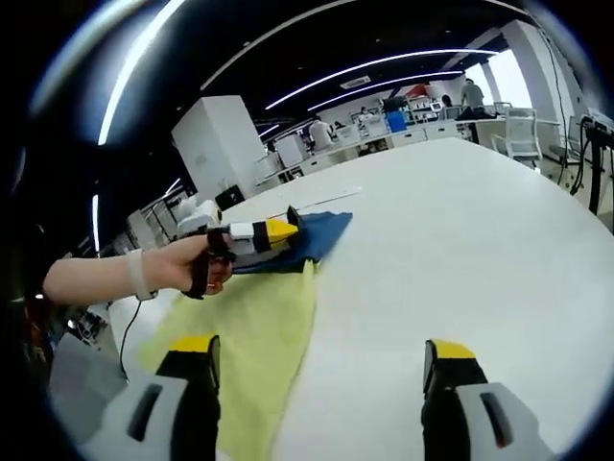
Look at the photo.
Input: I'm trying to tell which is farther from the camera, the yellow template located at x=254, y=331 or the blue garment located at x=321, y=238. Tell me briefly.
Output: The blue garment is further away.
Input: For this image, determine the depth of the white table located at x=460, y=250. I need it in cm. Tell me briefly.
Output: I'd say 17.6 cm.
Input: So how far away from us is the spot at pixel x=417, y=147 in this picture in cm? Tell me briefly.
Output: It's 72.8 cm away.
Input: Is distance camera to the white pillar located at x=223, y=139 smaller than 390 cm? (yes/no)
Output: Yes.
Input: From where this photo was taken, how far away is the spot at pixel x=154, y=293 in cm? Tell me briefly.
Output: 20.8 cm or so.
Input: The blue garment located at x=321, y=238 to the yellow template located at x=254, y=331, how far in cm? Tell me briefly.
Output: Around 16.6 cm, point to point.
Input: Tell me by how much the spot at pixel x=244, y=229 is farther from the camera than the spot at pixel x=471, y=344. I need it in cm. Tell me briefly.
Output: Looks like 15.5 cm.
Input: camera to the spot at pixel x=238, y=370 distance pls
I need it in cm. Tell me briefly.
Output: I'd say 15.5 cm.
